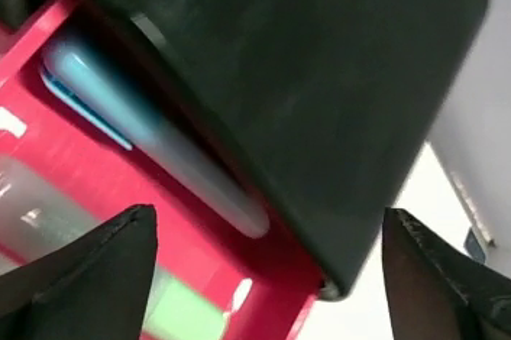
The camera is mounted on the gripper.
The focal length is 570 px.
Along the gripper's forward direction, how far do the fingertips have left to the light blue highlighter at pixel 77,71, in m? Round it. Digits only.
0.04

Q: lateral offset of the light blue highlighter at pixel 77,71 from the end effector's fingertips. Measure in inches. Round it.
left by 2

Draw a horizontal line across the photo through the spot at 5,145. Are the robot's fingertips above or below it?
below

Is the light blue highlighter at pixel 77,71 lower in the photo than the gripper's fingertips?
no

